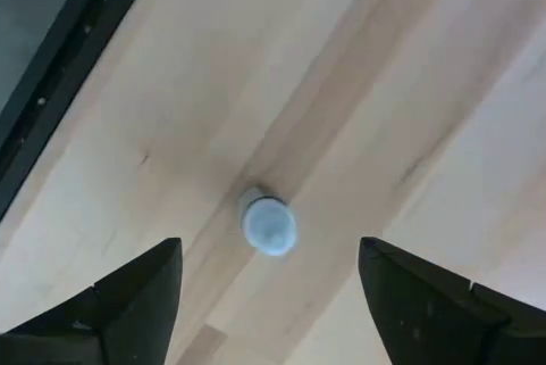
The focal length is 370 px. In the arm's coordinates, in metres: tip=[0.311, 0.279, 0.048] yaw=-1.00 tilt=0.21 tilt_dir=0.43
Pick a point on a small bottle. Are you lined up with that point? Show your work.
Small bottle: at (267, 217)
Where the gripper would land: (274, 244)
Offset right in the image ≈ -0.003 m
Offset up in the image ≈ 0.009 m
Image right, in the arm's axes = (cos(yaw), sin(yaw)) = (cos(-1.00), sin(-1.00)) = (0.540, -0.841)
Image up, in the arm's axes = (-sin(yaw), cos(yaw)) = (0.841, 0.540)
Move = offset right × image right + offset up × image up = -0.003 × (0.540, -0.841) + 0.009 × (0.841, 0.540) = (0.006, 0.007) m
New position = tip + move = (0.311, 0.279) + (0.006, 0.007) = (0.317, 0.286) m
Length of the move = √(0.006² + 0.007²) = 0.009 m
Lined up (within 0.02 m)? 0.009 < 0.02, so yes
